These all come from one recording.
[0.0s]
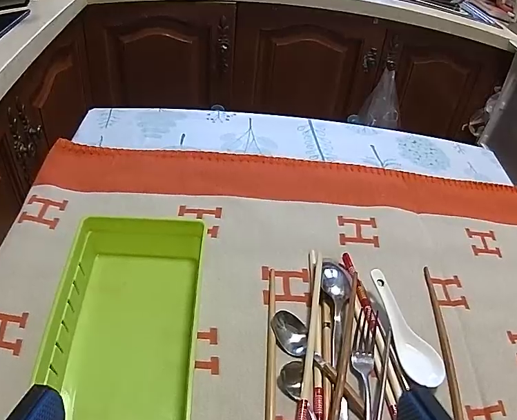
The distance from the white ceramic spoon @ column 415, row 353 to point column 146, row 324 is 0.242 m.
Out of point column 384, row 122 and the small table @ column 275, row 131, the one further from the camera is point column 384, row 122.
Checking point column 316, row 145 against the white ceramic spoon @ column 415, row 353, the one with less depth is the white ceramic spoon @ column 415, row 353.
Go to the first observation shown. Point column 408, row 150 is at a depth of 0.616 m.
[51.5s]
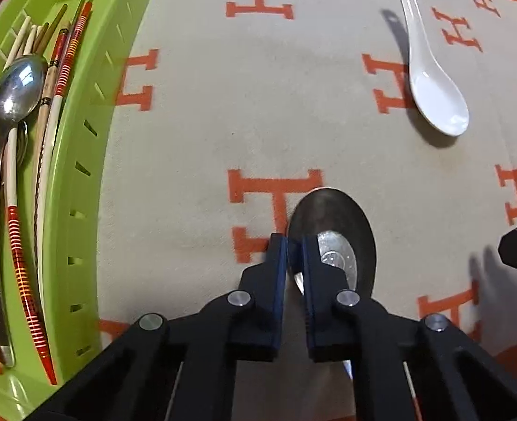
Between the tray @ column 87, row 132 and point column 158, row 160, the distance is 0.040 m.
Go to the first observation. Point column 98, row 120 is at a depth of 0.589 m.
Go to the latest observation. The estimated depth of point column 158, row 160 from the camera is 0.138 m.
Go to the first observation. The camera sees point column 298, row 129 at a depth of 0.612 m.
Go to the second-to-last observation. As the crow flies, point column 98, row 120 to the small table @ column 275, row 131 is 0.260 m.
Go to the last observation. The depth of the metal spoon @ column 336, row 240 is 0.130 m.
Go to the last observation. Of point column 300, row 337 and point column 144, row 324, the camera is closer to point column 144, row 324.
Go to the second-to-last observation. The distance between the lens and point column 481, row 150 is 0.662 m.
